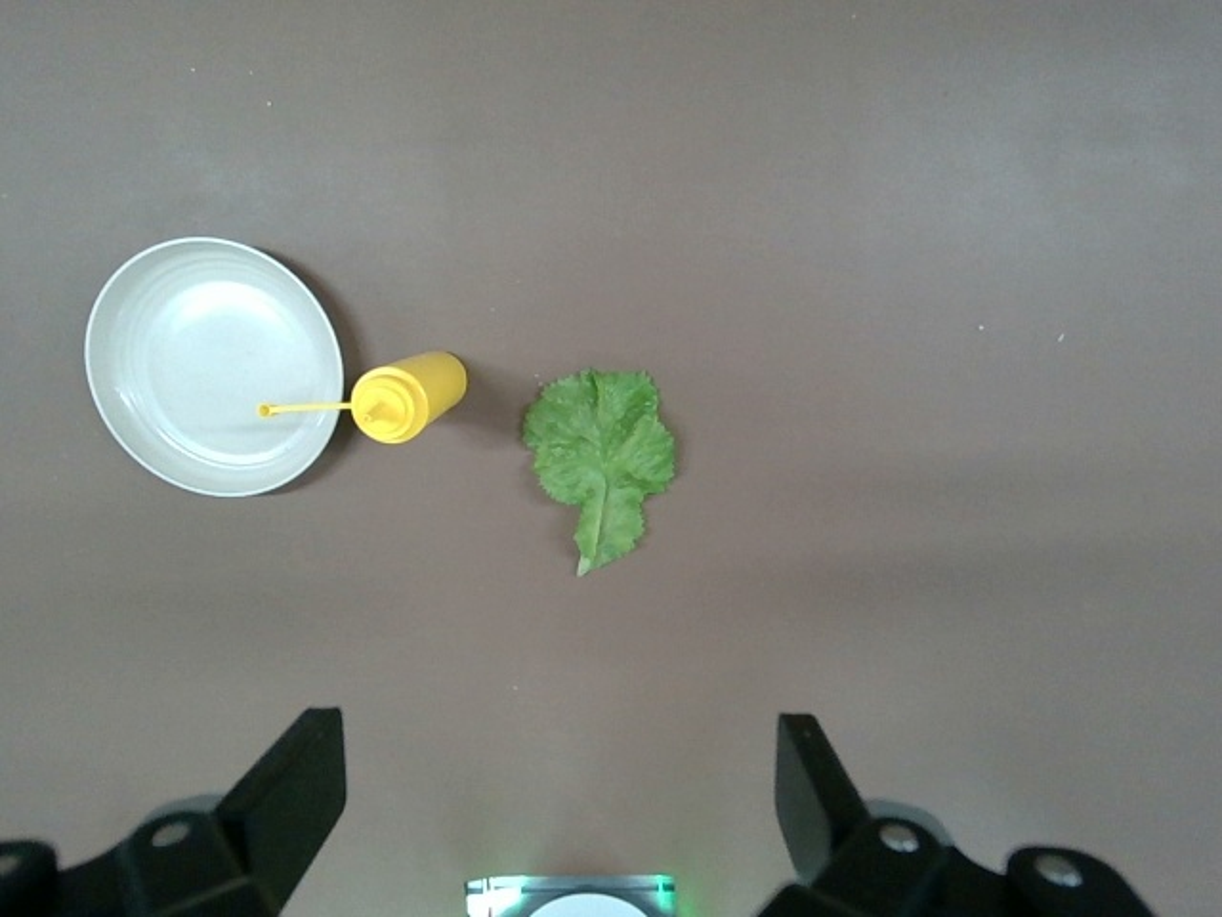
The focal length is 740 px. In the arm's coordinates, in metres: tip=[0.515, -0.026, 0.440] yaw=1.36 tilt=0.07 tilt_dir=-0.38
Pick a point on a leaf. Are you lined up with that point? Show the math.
Leaf: at (600, 444)
Spot straight below the gripper: (603, 436)
Gap right in the image: about -0.002 m
Gap up in the image: about -0.006 m
Image right, in the arm's axes = (cos(yaw), sin(yaw)) = (cos(1.36), sin(1.36)) = (0.209, 0.978)
Image up, in the arm's axes = (-sin(yaw), cos(yaw)) = (-0.978, 0.209)
Move = gap right * image right + gap up * image up = -0.002 * (0.209, 0.978) + (-0.006) * (-0.978, 0.209) = (0.005, -0.003) m
Goal = tip + move = (0.515, -0.026) + (0.005, -0.003) = (0.520, -0.029) m
Distance to move = sqrt(0.005^2 + (-0.003)^2) = 0.006 m
Lined up (within 0.02 m)? 0.006 < 0.02, so yes
